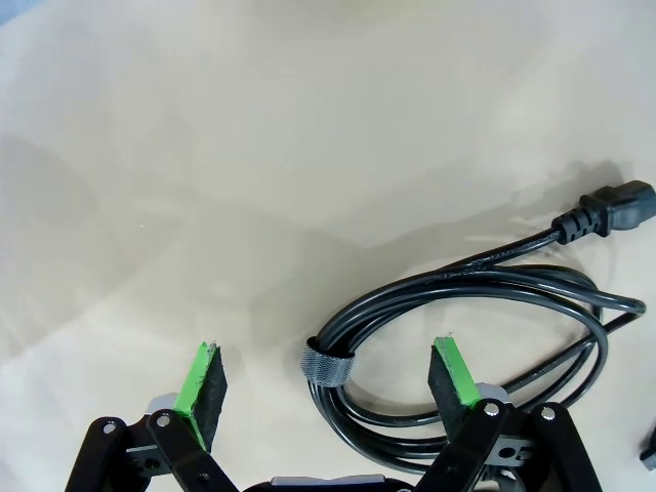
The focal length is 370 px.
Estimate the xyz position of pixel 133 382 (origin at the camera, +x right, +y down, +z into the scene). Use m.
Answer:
(-0.099, 0.067, 0.165)

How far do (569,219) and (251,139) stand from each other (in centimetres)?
13.1

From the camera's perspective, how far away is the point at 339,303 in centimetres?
15.5

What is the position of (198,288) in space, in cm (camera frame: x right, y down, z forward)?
(-5.4, 1.5, 15.0)

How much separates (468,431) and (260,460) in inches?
5.62

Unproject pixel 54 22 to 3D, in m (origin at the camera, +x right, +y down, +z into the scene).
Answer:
(-0.123, -0.104, 0.110)

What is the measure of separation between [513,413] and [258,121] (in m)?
0.132

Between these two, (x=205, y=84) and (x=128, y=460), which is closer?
(x=128, y=460)

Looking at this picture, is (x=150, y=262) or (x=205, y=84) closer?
(x=205, y=84)

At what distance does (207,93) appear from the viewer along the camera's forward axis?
12.7cm

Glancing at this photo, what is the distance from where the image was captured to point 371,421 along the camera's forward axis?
168mm

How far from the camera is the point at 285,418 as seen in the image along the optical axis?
0.174 metres

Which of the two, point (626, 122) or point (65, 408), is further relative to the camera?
point (65, 408)

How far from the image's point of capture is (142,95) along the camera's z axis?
125 millimetres

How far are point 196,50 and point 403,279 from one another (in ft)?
0.391

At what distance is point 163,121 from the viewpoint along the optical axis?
0.129 metres

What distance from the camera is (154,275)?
0.148 metres

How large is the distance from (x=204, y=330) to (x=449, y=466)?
0.119 meters

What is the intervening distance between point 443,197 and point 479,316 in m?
0.059

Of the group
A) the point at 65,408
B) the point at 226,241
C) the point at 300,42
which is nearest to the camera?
the point at 300,42

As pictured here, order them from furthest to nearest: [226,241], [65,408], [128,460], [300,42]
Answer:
[65,408]
[226,241]
[300,42]
[128,460]

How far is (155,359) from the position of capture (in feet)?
0.527

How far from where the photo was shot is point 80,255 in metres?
0.144
